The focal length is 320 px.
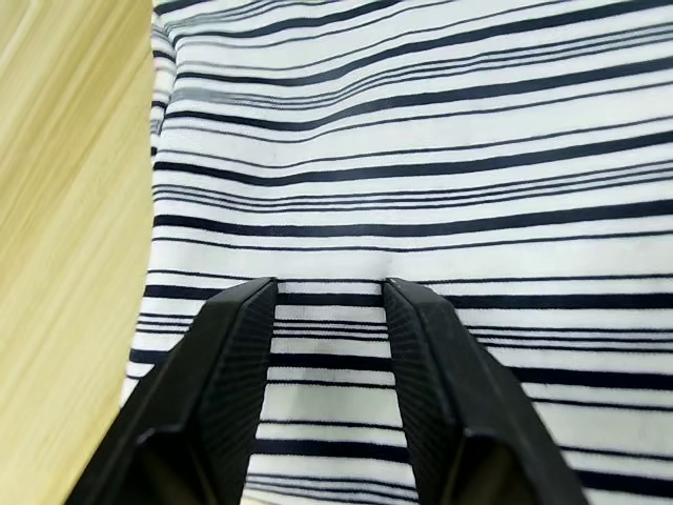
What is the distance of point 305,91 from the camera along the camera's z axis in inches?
5.05

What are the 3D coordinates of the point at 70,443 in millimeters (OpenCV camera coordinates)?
(-118, 76, 138)

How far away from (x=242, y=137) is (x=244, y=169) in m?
0.015

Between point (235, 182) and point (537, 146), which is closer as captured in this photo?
point (537, 146)

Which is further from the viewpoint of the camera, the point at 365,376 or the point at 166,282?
the point at 166,282

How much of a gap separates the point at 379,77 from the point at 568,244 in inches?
3.43

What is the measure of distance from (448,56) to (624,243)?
0.083 m

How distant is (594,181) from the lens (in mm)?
93

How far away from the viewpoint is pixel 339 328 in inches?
4.04

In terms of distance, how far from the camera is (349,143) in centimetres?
11.8

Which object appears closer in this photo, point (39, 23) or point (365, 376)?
point (365, 376)

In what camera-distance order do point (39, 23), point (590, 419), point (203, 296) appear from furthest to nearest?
point (39, 23) > point (203, 296) > point (590, 419)

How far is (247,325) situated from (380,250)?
5.2cm

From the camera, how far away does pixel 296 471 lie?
96 mm

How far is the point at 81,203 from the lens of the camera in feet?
0.525

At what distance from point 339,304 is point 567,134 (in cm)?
8.8

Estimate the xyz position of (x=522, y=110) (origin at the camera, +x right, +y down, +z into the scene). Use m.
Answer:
(0.059, -0.051, 0.103)

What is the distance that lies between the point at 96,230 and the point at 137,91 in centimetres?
7.2

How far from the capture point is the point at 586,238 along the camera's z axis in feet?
0.295

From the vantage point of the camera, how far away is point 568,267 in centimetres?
9.0

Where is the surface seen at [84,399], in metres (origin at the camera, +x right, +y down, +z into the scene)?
(-0.111, 0.056, 0.138)

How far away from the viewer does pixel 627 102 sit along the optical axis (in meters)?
0.094

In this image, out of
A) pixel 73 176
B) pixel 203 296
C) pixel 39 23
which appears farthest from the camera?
pixel 39 23
